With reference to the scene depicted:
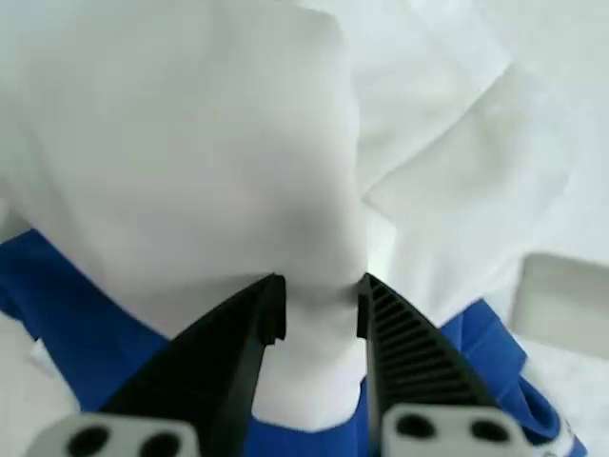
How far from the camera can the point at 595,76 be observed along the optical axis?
0.177 m

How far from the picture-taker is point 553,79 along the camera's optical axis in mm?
178

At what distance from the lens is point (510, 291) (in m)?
0.182

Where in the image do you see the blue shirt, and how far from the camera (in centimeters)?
(75, 332), 17.4 centimeters

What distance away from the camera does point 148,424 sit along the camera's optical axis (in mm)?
74

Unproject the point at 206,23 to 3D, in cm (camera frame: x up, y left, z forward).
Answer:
(7.6, 3.6, 15.9)

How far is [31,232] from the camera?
177 mm

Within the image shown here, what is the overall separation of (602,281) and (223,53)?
0.178m

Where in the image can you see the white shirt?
[190,143]

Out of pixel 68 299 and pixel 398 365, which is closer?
pixel 398 365

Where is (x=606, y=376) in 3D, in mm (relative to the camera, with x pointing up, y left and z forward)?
(-62, -128, 181)

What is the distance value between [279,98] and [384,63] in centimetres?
5.0

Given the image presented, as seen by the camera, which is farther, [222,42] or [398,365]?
[222,42]

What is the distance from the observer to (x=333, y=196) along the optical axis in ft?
0.504

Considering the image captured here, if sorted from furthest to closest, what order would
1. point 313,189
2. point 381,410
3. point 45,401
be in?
point 45,401 → point 313,189 → point 381,410

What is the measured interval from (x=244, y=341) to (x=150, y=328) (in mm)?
88

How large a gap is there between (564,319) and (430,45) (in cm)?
12.7

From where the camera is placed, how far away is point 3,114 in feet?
0.540

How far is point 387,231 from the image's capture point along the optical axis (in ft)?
0.580
